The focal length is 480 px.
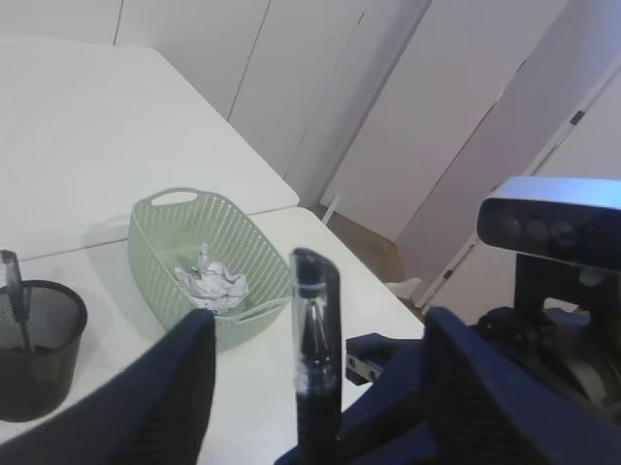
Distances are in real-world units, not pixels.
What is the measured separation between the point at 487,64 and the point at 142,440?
195.7 cm

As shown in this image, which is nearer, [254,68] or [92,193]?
[92,193]

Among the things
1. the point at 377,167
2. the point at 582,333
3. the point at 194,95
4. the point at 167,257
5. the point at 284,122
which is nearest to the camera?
the point at 582,333

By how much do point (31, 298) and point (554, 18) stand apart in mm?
1821

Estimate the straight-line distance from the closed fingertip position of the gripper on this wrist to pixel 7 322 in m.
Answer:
0.414

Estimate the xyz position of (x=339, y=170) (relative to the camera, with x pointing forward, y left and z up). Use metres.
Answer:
(2.191, -0.129, 0.212)

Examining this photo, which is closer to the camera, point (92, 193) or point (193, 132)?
point (92, 193)

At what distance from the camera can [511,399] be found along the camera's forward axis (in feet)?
0.254

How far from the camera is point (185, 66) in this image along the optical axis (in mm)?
1274

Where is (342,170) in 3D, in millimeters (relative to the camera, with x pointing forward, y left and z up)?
(2182, -142, 216)

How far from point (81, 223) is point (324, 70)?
47.51 inches

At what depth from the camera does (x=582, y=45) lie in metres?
1.528

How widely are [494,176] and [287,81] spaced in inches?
32.37

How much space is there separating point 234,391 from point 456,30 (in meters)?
1.659

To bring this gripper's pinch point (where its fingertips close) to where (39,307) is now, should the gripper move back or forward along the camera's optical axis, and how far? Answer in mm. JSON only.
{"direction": "forward", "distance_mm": 326}

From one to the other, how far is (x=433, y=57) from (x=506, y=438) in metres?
1.954

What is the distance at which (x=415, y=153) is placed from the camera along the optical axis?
203.2cm

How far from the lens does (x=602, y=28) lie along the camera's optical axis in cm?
147.1

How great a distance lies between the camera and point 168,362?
0.091 m

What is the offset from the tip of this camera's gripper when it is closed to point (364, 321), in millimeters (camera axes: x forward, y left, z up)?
(612, -80, -128)

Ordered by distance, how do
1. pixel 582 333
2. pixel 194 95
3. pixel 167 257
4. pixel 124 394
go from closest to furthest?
pixel 124 394, pixel 582 333, pixel 167 257, pixel 194 95

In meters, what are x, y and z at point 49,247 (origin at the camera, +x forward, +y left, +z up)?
(0.601, 0.326, -0.038)

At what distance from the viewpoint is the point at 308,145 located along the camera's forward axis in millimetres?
1914

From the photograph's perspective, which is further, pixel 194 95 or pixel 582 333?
pixel 194 95

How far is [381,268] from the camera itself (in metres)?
2.067

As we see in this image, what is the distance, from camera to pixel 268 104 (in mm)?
1588

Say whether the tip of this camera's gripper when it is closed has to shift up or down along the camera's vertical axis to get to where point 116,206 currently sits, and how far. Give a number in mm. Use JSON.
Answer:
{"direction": "up", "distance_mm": 47}
